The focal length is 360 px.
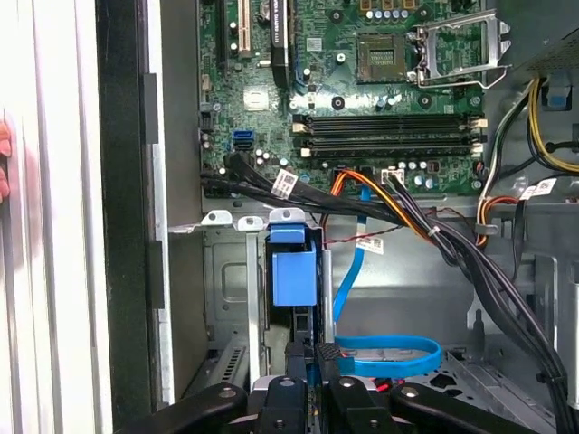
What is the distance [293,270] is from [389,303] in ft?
0.622

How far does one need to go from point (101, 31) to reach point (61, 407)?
1.154 feet

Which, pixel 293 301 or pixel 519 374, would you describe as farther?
pixel 519 374

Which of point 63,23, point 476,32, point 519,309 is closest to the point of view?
point 519,309

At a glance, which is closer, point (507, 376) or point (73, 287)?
point (507, 376)

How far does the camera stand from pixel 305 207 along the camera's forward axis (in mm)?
257

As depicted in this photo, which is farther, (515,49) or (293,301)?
(515,49)

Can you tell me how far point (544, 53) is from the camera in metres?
0.249

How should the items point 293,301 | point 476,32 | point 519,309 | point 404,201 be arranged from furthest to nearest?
point 476,32 → point 404,201 → point 519,309 → point 293,301

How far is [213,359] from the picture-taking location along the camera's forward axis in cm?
31.9

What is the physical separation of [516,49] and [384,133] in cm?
11.3

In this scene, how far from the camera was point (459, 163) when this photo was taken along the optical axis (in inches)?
12.19

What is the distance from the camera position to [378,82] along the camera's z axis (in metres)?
0.308

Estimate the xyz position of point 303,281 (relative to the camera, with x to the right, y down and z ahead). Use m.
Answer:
(0.008, 0.029, 0.175)

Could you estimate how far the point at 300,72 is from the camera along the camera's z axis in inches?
12.19

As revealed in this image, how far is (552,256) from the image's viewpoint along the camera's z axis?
229 mm

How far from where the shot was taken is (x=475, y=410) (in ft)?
0.325

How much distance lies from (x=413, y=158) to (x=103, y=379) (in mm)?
353

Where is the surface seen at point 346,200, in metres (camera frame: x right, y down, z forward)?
(0.042, -0.015, 0.254)

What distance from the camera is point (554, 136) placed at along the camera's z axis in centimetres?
31.7

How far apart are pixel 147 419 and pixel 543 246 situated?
25.5 cm

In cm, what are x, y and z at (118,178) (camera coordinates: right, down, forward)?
(-7.4, -1.9, 15.8)

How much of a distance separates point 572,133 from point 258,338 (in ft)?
1.084
